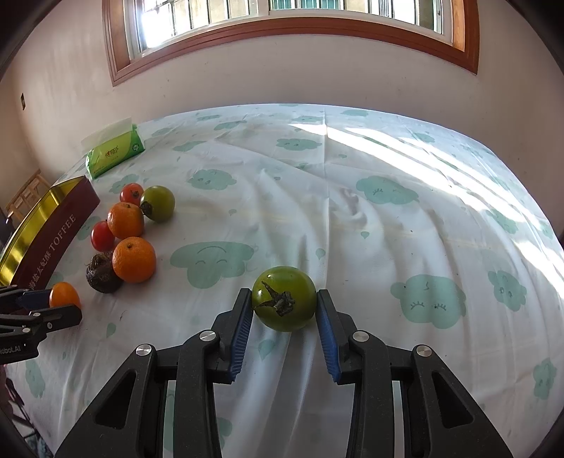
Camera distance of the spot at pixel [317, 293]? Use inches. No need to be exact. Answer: 4
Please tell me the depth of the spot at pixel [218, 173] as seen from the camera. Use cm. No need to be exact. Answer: 25
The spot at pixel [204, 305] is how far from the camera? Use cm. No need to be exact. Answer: 14
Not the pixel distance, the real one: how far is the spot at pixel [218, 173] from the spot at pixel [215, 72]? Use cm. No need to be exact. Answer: 65
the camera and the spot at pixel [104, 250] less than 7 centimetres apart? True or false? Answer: False
